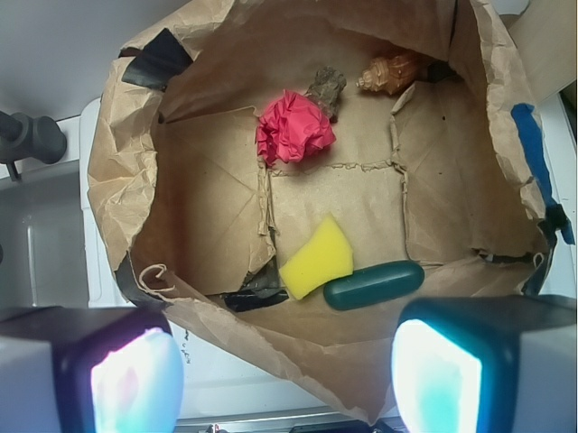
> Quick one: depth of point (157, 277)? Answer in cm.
I'd estimate 12.3cm.
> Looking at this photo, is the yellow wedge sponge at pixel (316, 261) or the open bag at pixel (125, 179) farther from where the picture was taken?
That's the yellow wedge sponge.
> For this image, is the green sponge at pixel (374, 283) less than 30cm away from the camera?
Yes
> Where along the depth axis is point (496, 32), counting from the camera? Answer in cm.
I'd estimate 13.3cm.
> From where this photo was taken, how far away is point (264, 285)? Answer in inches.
That's 9.0in.
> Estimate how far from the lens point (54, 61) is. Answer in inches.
Roughly 8.9in.
